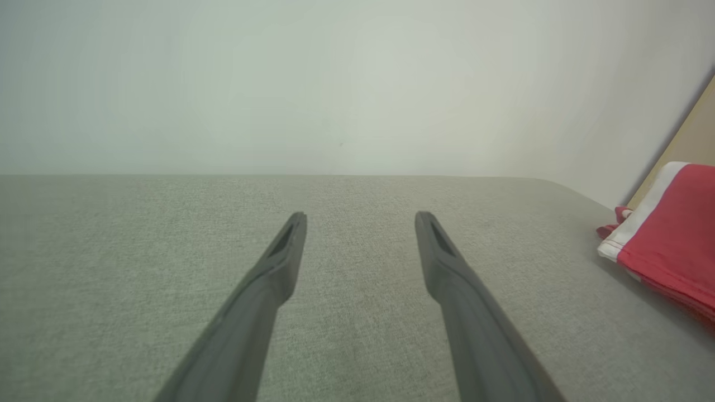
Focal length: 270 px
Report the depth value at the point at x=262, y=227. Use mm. I'd estimate 232mm.
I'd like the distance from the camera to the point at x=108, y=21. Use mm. Close to 333mm.
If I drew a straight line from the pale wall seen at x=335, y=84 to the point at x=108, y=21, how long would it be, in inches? About 12.8in.
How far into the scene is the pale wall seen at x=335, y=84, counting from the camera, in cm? 47.8cm from the camera.
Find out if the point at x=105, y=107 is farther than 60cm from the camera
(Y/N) N.
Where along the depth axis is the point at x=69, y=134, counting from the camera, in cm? The depth is 37.7cm.
